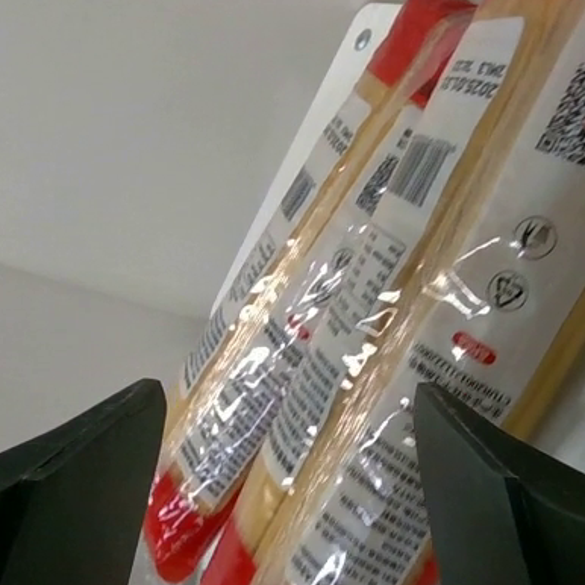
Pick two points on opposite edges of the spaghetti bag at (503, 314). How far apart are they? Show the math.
Actual span: about 4.5 cm
Opposite edges: (427, 273), (576, 354)
Span in pixels = sqrt((576 - 427)^2 + (354 - 273)^2) = 170 px
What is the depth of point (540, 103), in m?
0.15
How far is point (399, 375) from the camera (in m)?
0.17
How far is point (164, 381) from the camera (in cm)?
102.0
